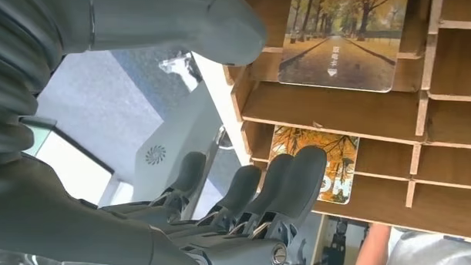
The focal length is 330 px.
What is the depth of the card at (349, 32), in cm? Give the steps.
Real size: about 5.2 cm
Edges: (287, 27), (400, 37)
Apparent size = sqrt((400 - 287)^2 + (37 - 27)^2) = 113 px
Distance from the camera = focal length * real size / apparent size = 330 * 5.2 / 113 = 15.2 cm
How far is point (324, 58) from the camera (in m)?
0.155
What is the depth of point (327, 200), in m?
0.197
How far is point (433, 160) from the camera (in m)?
0.185
